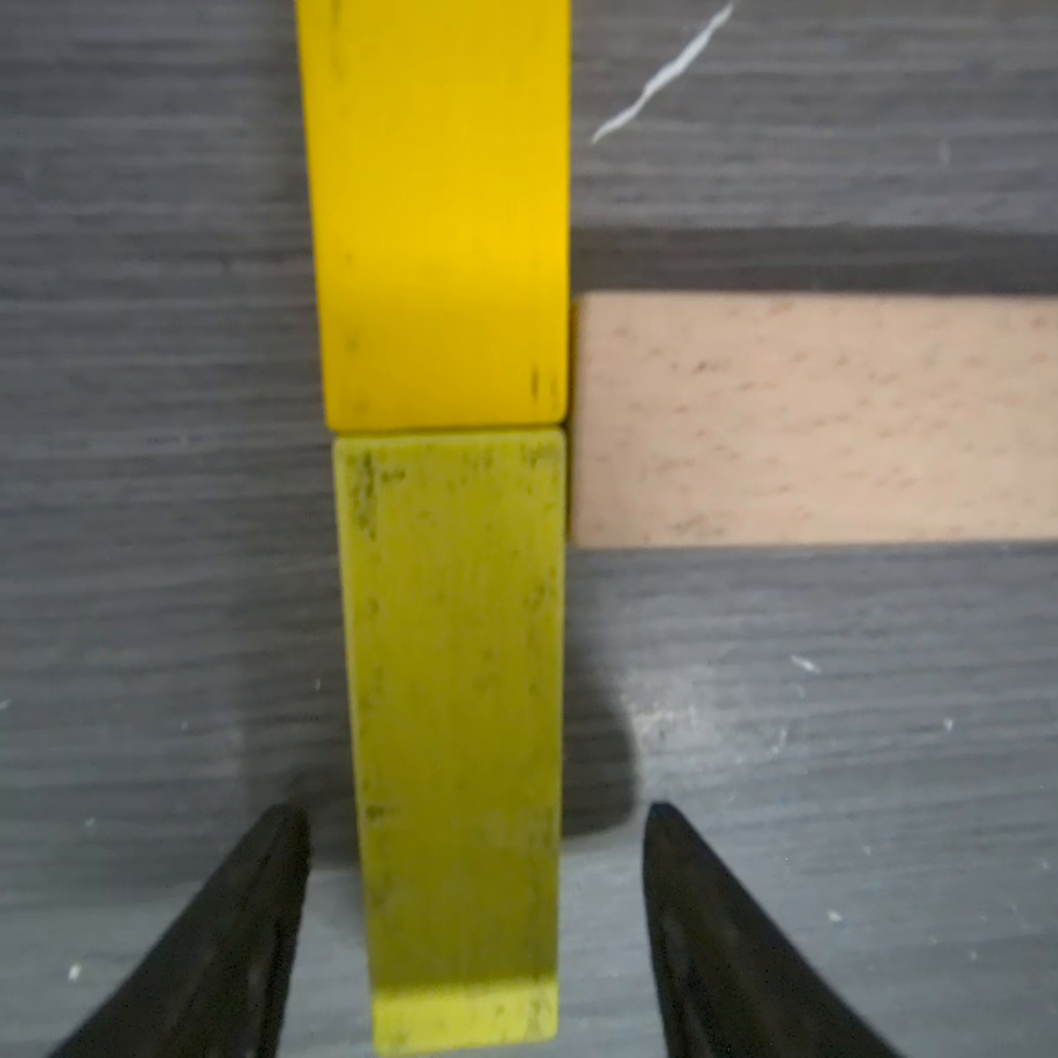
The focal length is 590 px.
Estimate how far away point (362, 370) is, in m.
0.063
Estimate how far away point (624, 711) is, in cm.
9.3
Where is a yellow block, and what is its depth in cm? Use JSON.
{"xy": [435, 82], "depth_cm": 5.8}
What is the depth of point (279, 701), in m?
0.088
